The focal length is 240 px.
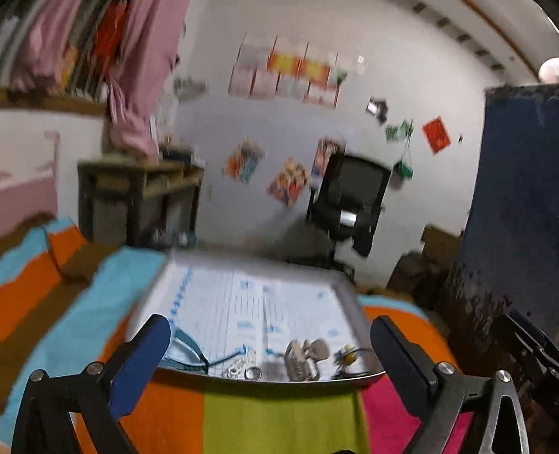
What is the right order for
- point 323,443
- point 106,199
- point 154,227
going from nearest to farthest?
1. point 323,443
2. point 106,199
3. point 154,227

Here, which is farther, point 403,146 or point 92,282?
point 403,146

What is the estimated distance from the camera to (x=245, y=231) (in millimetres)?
2219

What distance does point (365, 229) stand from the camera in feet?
5.524

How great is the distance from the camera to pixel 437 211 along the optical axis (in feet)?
7.491

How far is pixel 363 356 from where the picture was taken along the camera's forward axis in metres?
0.326

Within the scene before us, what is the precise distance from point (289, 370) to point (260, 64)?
7.541 ft

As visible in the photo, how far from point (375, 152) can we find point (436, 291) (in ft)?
4.675

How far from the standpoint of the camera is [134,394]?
0.063m

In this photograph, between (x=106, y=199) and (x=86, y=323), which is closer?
(x=86, y=323)

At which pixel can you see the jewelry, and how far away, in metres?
(306, 358), 0.266 metres

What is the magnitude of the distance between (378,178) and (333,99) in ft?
3.103

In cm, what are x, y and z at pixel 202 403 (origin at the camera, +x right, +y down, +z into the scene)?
(-8.8, 20.3, 21.6)

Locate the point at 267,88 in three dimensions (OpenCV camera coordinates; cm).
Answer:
(-9.1, -124.0, 190.7)

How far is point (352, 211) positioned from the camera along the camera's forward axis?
1.648m

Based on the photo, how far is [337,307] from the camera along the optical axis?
17.07 inches

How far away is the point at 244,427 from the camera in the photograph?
20.5cm

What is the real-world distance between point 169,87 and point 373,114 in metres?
1.823
